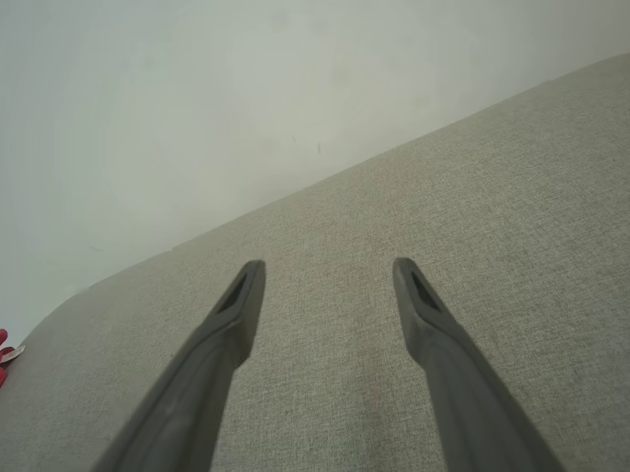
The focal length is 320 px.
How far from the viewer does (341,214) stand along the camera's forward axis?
31.9 centimetres

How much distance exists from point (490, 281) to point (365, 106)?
16.80 inches

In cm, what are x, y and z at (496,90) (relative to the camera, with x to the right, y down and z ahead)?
(28.3, -22.7, 49.5)

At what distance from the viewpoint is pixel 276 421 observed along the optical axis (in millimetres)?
181

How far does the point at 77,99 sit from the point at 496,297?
70.2 centimetres

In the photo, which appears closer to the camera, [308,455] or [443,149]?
[308,455]

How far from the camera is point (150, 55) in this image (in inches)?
21.04

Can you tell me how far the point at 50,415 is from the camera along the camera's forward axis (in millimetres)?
294

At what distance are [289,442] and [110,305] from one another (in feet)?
1.113

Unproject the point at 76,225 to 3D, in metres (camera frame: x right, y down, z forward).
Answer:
(-0.508, -0.022, 0.725)

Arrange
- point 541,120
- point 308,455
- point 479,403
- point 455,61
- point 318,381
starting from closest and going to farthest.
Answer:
point 479,403 → point 308,455 → point 318,381 → point 541,120 → point 455,61

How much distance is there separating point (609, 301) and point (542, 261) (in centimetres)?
3.9

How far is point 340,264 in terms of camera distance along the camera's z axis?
255 mm

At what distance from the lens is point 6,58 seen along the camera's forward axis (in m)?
0.558

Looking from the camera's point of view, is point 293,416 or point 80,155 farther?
point 80,155

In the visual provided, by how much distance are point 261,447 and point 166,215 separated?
0.601m

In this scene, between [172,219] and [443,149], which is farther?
[172,219]

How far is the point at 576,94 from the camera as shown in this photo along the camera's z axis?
0.299 metres

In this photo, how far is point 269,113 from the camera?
1.833 ft

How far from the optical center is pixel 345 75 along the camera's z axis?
51.3 cm

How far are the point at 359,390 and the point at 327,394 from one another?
2.0 cm

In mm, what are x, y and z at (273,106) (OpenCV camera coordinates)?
(-65, -211, 552)

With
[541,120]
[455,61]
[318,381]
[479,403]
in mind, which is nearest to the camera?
[479,403]
